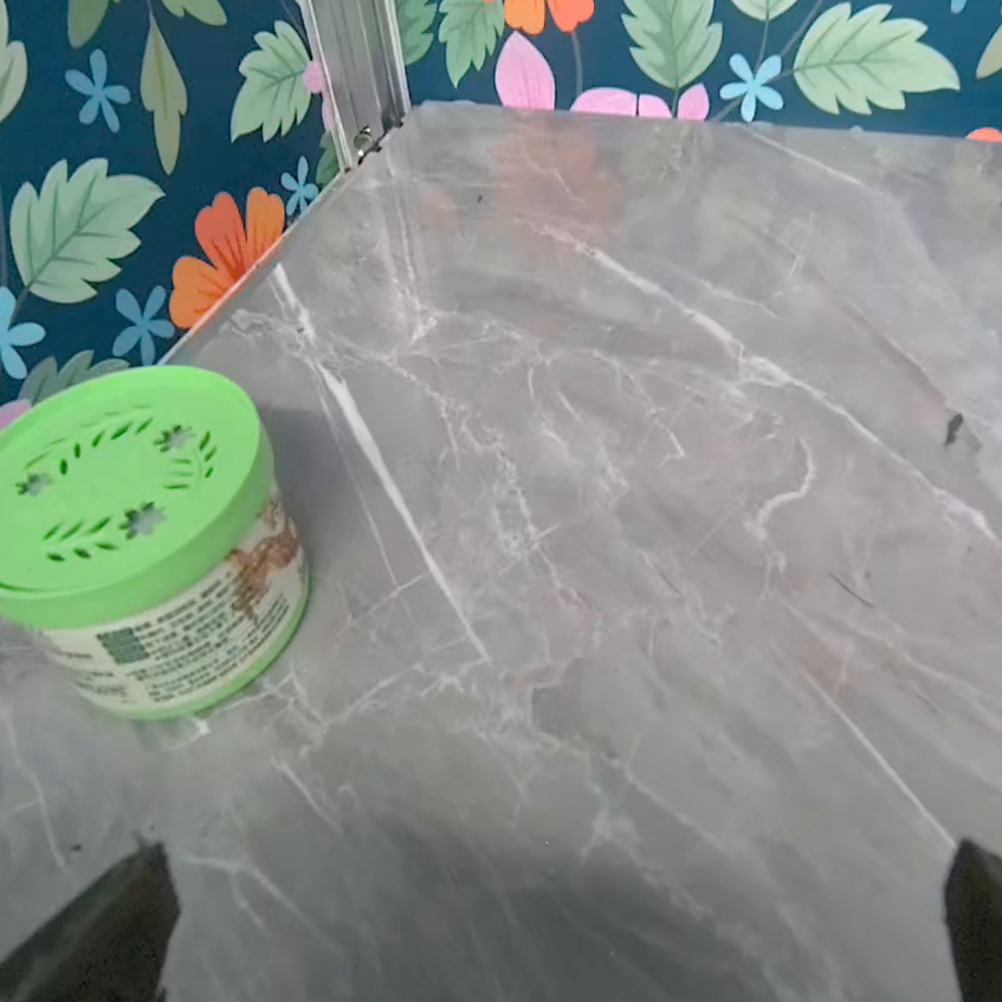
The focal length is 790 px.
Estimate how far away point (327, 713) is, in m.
0.197
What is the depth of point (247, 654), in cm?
19.9
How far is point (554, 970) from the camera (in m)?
0.155
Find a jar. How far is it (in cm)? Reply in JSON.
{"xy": [114, 517], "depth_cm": 17.7}
